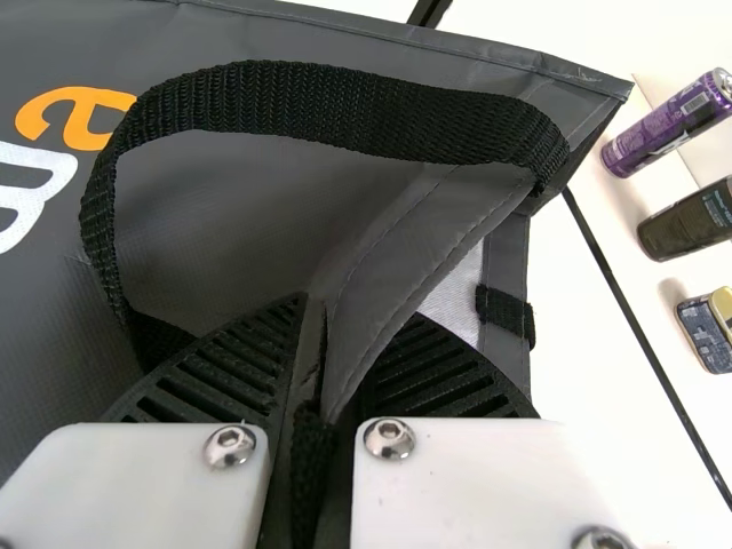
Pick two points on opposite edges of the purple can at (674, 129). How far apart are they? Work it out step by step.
Real size ≈ 5.4 cm
Opposite edges: (659, 107), (683, 143)
Apparent size = sqrt((683 - 659)^2 + (143 - 107)^2) = 43 px
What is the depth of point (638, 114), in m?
0.71
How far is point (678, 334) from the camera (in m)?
0.56
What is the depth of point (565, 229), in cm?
54.1
